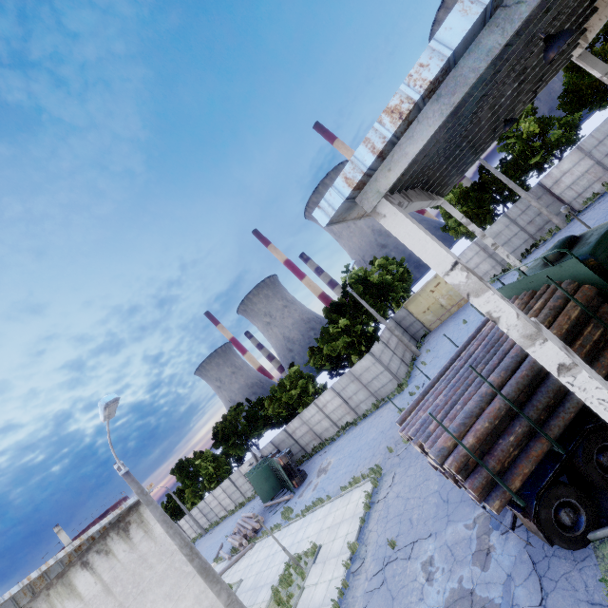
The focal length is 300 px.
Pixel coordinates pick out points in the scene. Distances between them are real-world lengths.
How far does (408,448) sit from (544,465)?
9796 millimetres

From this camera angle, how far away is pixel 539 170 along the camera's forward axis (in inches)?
1017

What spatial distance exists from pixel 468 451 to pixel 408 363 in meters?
21.4

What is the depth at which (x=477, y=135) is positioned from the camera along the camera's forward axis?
34.5 feet

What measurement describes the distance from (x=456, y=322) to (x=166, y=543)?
24991 millimetres

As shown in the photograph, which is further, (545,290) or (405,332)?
(405,332)

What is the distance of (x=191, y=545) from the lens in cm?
934

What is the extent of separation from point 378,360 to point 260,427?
22025 millimetres

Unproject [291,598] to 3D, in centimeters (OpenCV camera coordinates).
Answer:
(-58, 1329, 1370)

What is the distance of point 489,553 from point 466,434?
13.4 ft

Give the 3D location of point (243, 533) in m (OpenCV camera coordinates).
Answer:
(-5.02, 19.08, 25.28)

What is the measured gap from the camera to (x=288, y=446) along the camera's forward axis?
32.9 meters

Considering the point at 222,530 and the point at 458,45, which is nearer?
the point at 458,45

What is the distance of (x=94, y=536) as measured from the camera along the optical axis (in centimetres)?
1231

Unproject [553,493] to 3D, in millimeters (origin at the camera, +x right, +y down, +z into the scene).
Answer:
(5396, 4101, 6578)

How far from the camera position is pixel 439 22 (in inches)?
3049

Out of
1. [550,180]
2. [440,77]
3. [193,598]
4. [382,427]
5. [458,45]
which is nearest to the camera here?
[458,45]

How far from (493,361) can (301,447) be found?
28542 millimetres

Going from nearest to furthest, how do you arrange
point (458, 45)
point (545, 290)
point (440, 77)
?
1. point (458, 45)
2. point (440, 77)
3. point (545, 290)

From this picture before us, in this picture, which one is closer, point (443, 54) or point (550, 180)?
point (443, 54)

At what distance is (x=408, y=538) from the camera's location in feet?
35.3

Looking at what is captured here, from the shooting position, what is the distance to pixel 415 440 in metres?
7.77

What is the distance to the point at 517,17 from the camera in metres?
3.14
